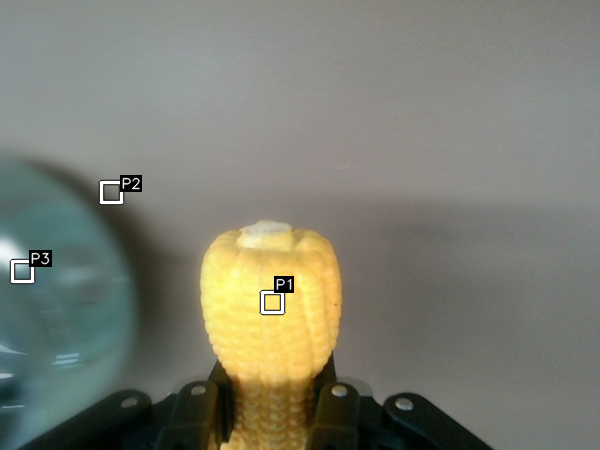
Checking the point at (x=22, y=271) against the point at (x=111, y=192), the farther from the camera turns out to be the point at (x=111, y=192).
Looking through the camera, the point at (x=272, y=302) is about 11.3 cm away.
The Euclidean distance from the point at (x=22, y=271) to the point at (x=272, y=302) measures 18.5 cm.
